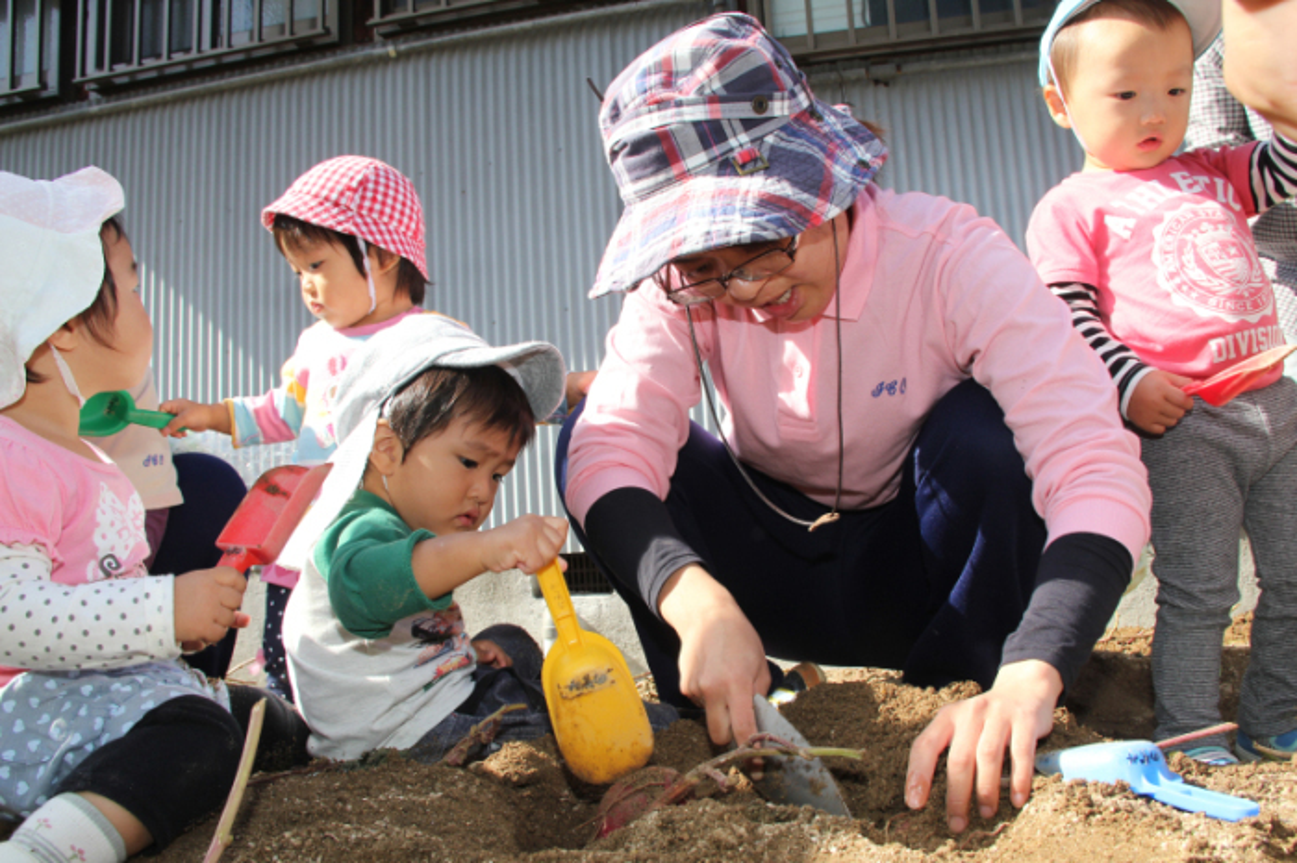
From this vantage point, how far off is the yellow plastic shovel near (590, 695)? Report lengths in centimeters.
114.6 cm
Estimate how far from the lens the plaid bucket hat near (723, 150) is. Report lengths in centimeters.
116.2 cm
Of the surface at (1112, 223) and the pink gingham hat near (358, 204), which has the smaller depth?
the surface at (1112, 223)
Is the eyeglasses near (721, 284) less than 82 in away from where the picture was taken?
yes
